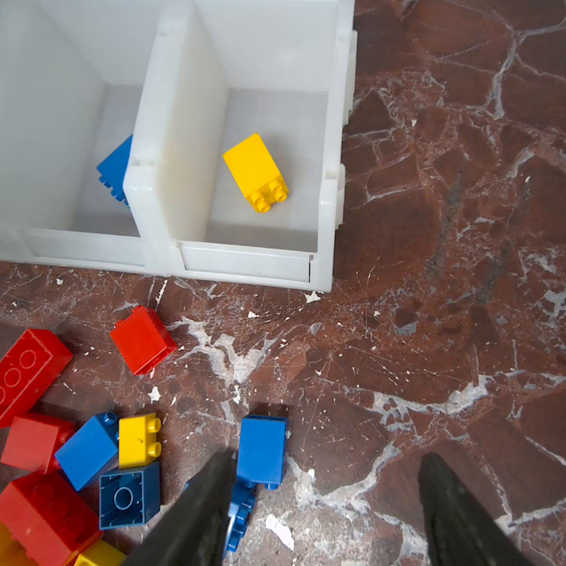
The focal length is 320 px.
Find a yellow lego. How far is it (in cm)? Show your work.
Position in the image: (249, 162)
Endpoints: (237, 185), (275, 164)
Apparent size = sqrt((275 - 237)^2 + (185 - 164)^2) = 43 px
Physical size ≈ 3.2 cm
Distance = focal length * physical size / apparent size = 320 * 3.2 / 43 = 23.8 cm
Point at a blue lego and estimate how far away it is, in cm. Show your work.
Position in the image: (89, 454)
Endpoints: (78, 429), (108, 469)
Apparent size = sqrt((108 - 78)^2 + (469 - 429)^2) = 50 px
Physical size ≈ 3.6 cm
Distance = focal length * physical size / apparent size = 320 * 3.6 / 50 = 23.0 cm
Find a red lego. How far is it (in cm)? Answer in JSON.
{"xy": [10, 390], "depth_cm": 24.0}
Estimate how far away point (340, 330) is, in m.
0.249
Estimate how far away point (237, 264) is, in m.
0.224
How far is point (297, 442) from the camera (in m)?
0.237
